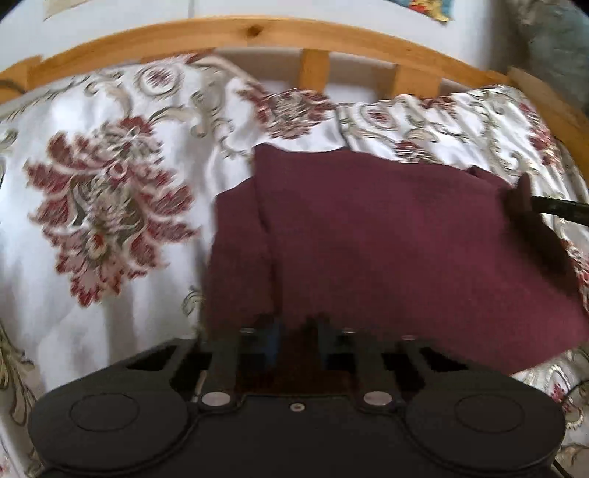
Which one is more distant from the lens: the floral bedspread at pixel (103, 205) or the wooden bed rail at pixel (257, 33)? the wooden bed rail
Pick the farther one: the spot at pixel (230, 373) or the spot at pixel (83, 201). the spot at pixel (83, 201)
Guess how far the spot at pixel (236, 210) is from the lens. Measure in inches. 9.1 inches
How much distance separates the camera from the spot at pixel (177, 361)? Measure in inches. 2.9 inches
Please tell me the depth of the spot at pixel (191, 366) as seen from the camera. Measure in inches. 3.1 inches
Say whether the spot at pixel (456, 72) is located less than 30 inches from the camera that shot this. yep
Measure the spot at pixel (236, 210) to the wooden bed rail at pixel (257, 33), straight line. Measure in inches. 12.6 inches
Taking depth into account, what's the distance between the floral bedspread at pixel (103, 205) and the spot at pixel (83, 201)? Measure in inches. 0.7 inches
